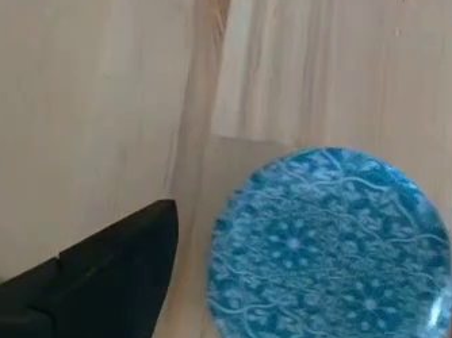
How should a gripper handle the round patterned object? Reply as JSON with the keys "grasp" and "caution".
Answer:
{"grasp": "hold it gently by its rim or edge", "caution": "its surface looks glossy, so it may slip; avoid squeezing hard or dropping it"}
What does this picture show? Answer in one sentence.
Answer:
A round, glossy blue object with a pale floral pattern rests on a light wooden surface, with part of a black gripper at the lower left.
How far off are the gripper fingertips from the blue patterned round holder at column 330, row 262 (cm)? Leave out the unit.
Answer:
1.3
